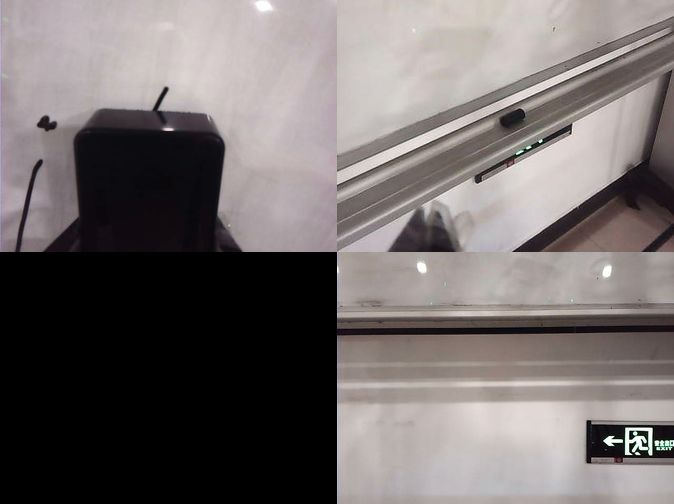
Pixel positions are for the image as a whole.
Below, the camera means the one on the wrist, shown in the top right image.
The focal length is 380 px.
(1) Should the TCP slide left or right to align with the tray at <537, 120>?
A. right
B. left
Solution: A. right
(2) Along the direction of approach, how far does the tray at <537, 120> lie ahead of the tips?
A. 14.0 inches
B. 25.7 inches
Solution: A. 14.0 inches
